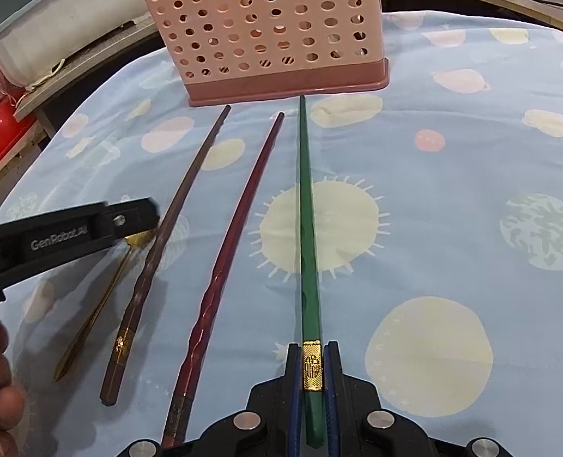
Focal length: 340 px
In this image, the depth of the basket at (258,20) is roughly 22.1 cm.
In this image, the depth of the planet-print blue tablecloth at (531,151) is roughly 16.4 cm.
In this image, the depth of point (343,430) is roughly 6.9 cm.
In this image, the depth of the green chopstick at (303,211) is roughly 17.4 cm.
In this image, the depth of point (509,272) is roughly 12.5 cm.
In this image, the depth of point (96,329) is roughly 16.5 cm.
